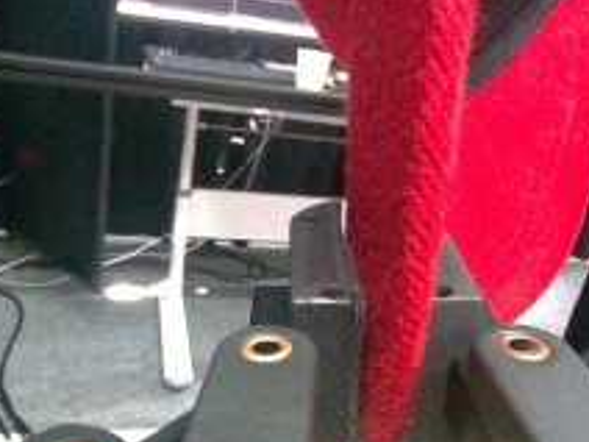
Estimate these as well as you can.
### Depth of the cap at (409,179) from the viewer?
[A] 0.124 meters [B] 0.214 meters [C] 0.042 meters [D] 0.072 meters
D

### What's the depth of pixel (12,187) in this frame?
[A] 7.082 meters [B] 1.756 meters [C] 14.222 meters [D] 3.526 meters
B

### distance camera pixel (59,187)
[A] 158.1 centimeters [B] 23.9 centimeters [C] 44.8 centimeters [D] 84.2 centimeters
A

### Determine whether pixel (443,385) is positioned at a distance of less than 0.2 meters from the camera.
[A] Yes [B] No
A

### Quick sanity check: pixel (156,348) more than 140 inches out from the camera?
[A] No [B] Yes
A

